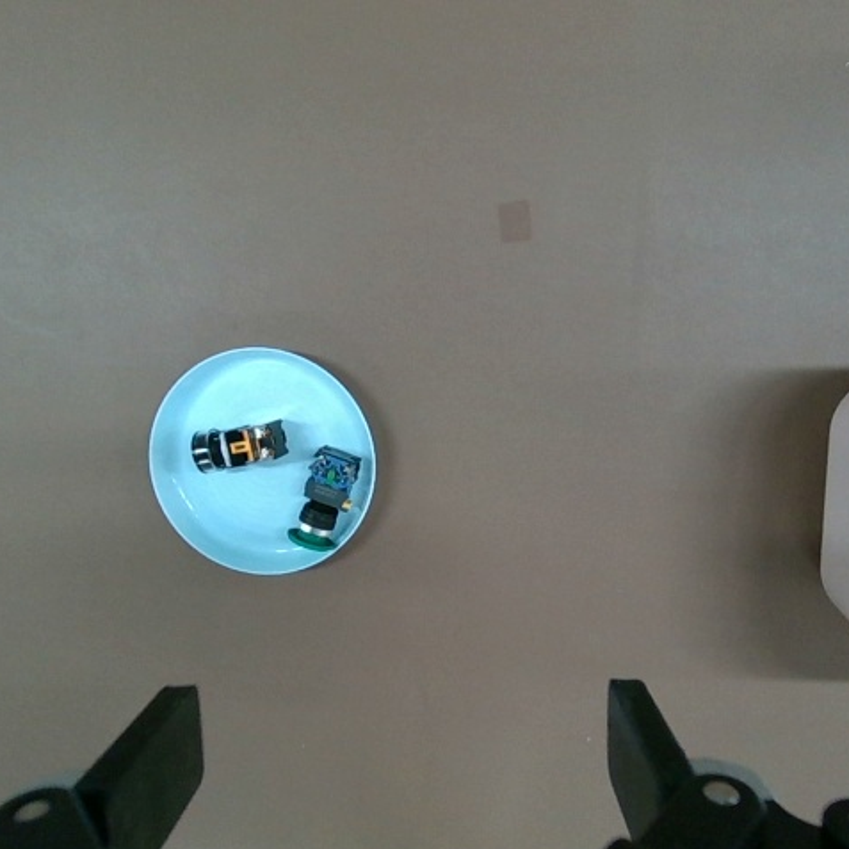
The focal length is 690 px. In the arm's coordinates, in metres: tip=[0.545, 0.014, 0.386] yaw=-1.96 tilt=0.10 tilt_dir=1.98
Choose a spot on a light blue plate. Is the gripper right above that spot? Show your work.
Light blue plate: at (235, 515)
Going straight down, the gripper lands at: (475, 432)
Offset right in the image: about -0.201 m
Offset up in the image: about -0.067 m
Image right, in the arm's axes = (cos(yaw), sin(yaw)) = (cos(-1.96), sin(-1.96)) = (-0.379, -0.925)
Image up, in the arm's axes = (-sin(yaw), cos(yaw)) = (0.925, -0.379)
Move = offset right * image right + offset up * image up = -0.201 * (-0.379, -0.925) + (-0.067) * (0.925, -0.379) = (0.014, 0.211) m
Goal = tip + move = (0.545, 0.014) + (0.014, 0.211) = (0.559, 0.225) m
Length of the move = sqrt(0.014^2 + 0.211^2) = 0.211 m
Lined up (within 0.02 m)? 0.211 >= 0.02, so no
